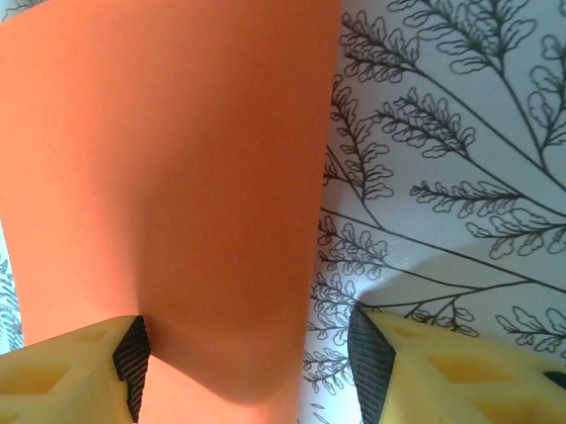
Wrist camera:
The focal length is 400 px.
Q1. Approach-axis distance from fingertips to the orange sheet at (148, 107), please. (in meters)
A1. The orange sheet at (148, 107) is 0.020 m ahead.

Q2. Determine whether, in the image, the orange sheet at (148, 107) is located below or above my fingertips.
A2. The orange sheet at (148, 107) appears above the fingertips in the image.

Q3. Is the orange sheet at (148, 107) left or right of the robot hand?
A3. That's left.

